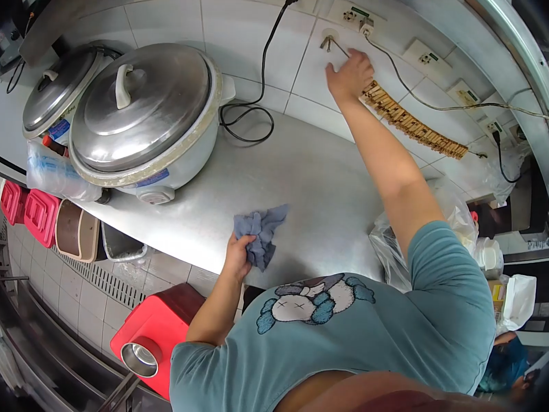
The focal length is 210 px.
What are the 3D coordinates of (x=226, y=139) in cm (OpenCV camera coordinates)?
(-16.7, -23.2, 69.5)

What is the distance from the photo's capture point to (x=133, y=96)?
332mm

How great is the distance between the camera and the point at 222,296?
435 mm

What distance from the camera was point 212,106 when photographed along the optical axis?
407 mm

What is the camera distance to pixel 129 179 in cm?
35.0

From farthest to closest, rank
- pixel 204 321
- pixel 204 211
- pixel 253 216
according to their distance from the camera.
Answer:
pixel 204 211 > pixel 253 216 > pixel 204 321

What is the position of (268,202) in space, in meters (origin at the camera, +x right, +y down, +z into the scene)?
(-0.019, -0.010, 0.660)

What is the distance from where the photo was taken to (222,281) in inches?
18.33

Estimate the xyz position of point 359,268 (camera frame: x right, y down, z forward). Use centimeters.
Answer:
(29.1, 21.3, 66.2)

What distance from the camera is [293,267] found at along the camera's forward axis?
0.631 m

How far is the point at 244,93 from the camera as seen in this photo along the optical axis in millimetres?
663

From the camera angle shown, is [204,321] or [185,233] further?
[185,233]

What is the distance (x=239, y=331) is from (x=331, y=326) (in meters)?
0.135

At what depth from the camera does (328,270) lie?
645 millimetres

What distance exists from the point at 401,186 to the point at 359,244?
429mm

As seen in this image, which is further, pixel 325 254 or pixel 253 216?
pixel 325 254

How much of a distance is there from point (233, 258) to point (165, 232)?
0.265 meters

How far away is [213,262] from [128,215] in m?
0.322

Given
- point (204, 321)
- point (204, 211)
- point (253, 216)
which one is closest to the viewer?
point (204, 321)

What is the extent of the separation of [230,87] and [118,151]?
0.315 m

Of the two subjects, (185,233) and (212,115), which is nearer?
(212,115)

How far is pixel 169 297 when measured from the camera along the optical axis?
82.8cm

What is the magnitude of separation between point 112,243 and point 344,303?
1.081 meters
